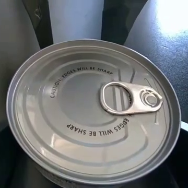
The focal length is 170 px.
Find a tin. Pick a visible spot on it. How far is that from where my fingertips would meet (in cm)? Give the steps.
Where the fingertips would meet: pixel (92, 123), depth ≈ 10.9 cm
Tin: pixel (94, 109), depth ≈ 8.5 cm
Forward = object depth − fingertip depth = 8.5 − 10.9 = -2.4 cm
Right of the fingertips ≈ -0.1 cm
Down from the fingertips ≈ -1.1 cm
Distance = √(forward² + right² + down²) = √((-2.4)² + (-0.1)² + (-1.1)²) = 2.6 cm
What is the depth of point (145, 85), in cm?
9.2
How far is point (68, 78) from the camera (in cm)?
9.4
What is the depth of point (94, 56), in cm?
10.0
